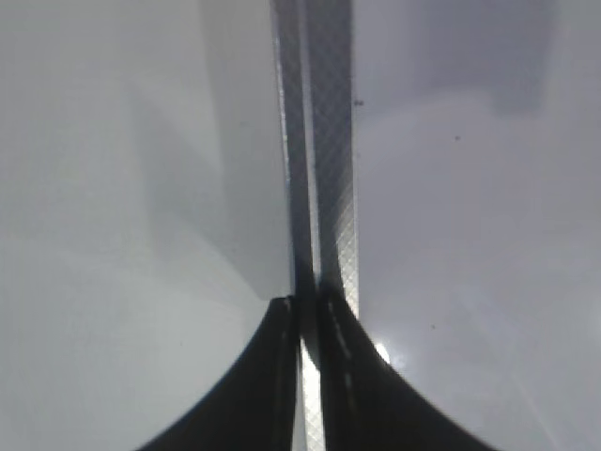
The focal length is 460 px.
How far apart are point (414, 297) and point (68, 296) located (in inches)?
4.84

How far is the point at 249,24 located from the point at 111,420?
0.156m

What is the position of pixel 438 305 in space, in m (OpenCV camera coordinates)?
(0.050, 0.035, 0.169)

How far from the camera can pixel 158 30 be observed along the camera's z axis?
0.135 metres

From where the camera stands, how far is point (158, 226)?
0.156 m

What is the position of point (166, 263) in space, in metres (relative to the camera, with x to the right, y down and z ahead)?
(-0.046, 0.019, 0.161)

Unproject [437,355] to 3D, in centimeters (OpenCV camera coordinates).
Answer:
(5.2, 5.5, 17.7)

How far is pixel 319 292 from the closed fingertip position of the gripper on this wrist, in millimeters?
19

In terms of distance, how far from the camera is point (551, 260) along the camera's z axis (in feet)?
0.543

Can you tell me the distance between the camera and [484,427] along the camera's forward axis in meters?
0.192

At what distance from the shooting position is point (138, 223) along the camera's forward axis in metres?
0.155

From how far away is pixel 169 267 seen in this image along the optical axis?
0.529ft

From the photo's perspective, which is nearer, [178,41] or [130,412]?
[178,41]

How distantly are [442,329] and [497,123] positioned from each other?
3.02 inches

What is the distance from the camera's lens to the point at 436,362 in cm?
17.8

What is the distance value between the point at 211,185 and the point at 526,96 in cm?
10.3

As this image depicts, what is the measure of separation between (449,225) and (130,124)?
0.357 ft

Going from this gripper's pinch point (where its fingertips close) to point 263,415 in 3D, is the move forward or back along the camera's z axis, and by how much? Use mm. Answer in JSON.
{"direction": "back", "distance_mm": 50}

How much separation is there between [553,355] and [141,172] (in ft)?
0.548

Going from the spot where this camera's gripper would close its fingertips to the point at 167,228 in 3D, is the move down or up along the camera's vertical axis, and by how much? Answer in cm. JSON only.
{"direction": "up", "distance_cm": 2.9}

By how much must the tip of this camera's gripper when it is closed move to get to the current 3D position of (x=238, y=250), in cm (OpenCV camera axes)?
(-2.4, -2.1, 4.0)

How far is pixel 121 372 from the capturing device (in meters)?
0.175

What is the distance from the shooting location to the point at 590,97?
0.145m

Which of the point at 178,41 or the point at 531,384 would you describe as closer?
the point at 178,41
